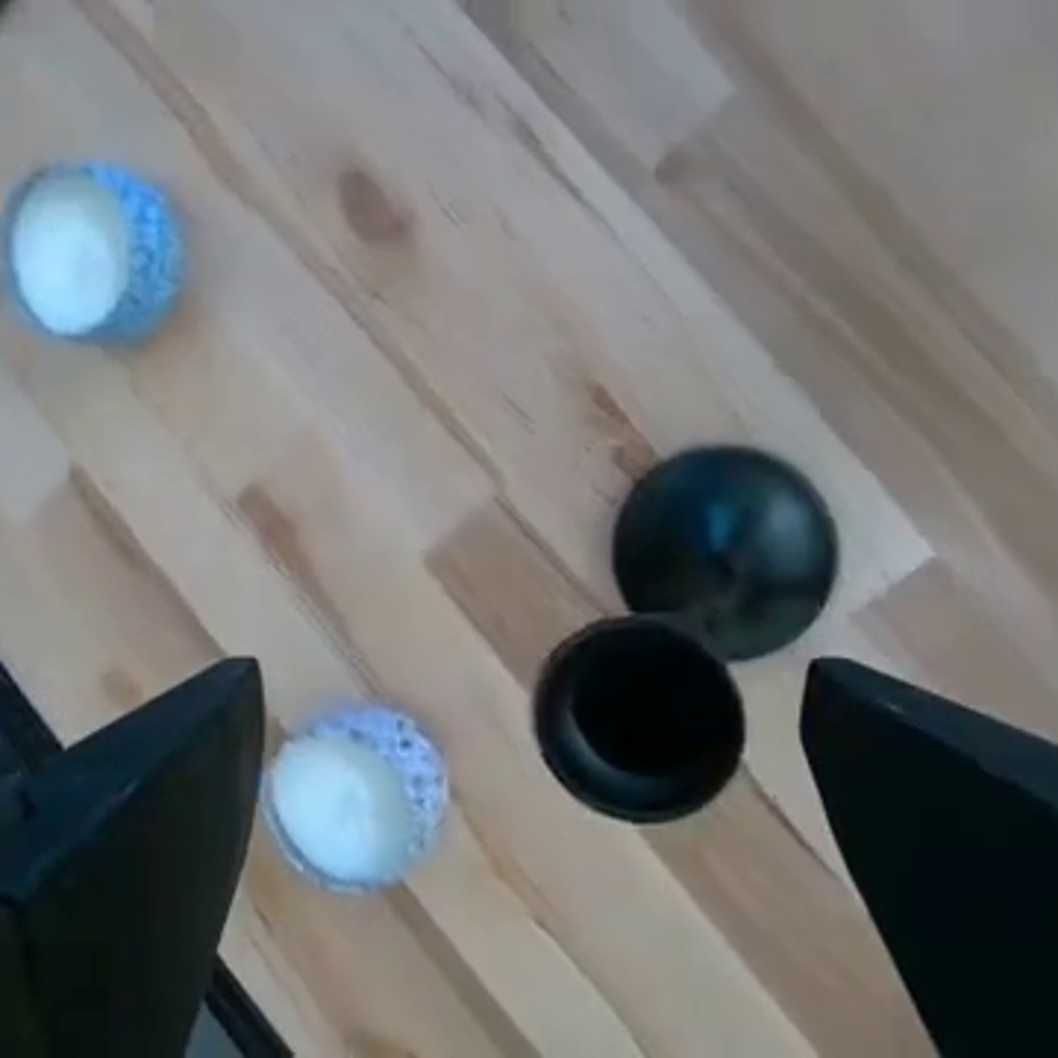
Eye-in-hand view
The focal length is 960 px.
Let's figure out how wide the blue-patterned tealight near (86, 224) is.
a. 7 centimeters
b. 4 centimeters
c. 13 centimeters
a
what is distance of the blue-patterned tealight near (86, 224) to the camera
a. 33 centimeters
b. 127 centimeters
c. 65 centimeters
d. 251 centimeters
a
